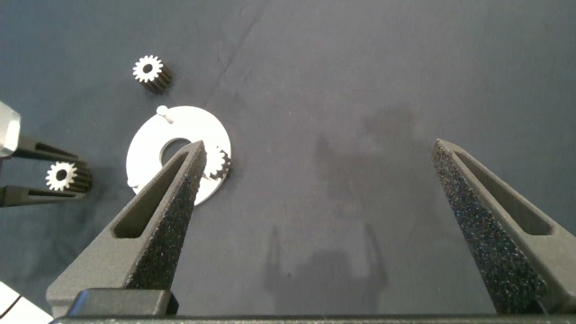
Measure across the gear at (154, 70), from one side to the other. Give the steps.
True span ~ 4.0 cm
Edges: (143, 84), (162, 62)
Apparent span = sqrt((162 - 143)**2 + (84 - 62)**2) = 29 px
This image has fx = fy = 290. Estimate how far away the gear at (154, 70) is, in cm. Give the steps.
Depth = focal length * true span / apparent span = 290 * 4.0 / 29 = 40.0 cm
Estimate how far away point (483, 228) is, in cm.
9.0
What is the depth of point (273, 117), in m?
0.386
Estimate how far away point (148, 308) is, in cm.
6.2
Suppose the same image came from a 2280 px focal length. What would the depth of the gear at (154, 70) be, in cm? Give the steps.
Depth = focal length * true span / apparent span = 2280 * 4.0 / 29 = 314.5 cm
